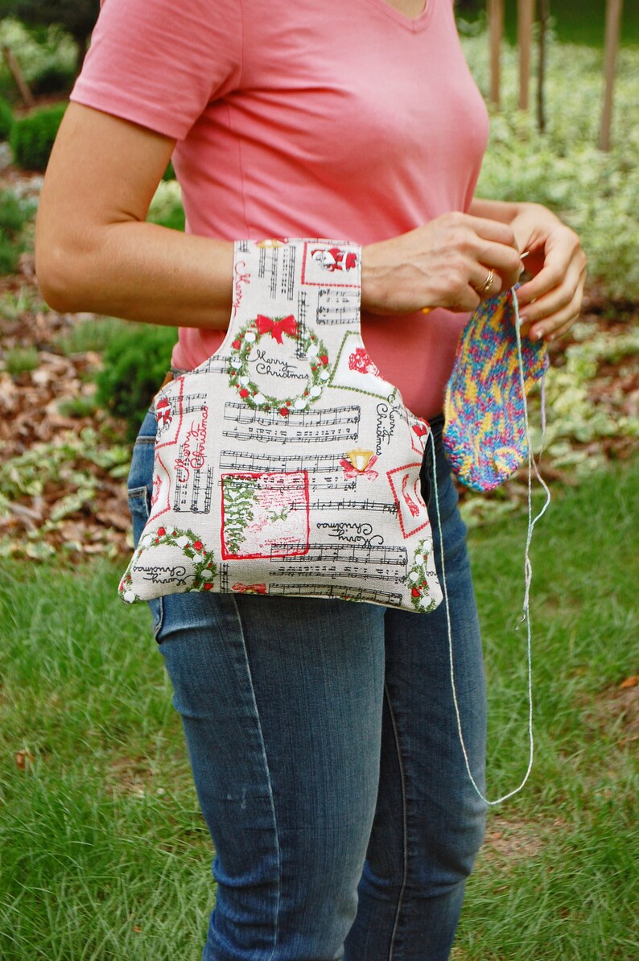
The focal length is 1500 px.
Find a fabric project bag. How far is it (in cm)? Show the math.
Location: (289, 450)
Edges: (283, 594), (295, 242)
Size in the image = √((295 - 283)² + (594 - 242)²) = 352 px
True size ≈ 28.0 cm
Depth = focal length × true size / size in the image = 1500 × 28.0 / 352 = 119.3 cm
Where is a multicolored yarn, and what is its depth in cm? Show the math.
Location: (491, 395)
Edges: (478, 489), (506, 291)
Size in the image = √((506 - 478)² + (489 - 291)²) = 200 px
True size ≈ 18.2 cm
Depth = focal length × true size / size in the image = 1500 × 18.2 / 200 = 136.5 cm
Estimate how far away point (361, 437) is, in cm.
119.1
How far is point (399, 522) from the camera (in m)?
1.206
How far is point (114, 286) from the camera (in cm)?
119.1
